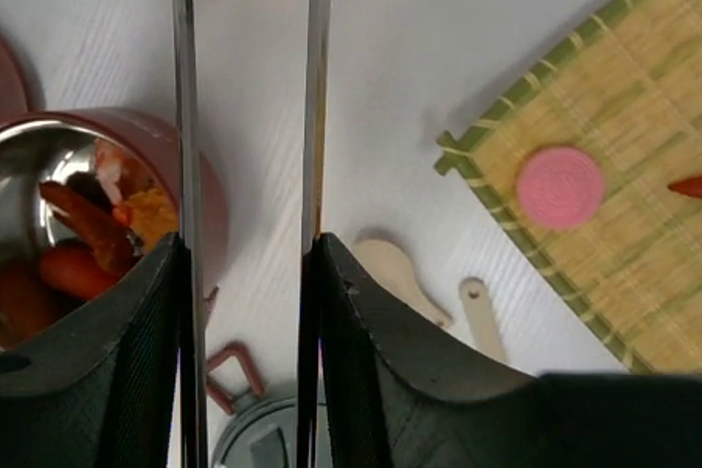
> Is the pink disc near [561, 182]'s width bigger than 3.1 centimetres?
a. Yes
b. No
a
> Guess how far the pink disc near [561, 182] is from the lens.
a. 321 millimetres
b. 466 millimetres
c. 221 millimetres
a
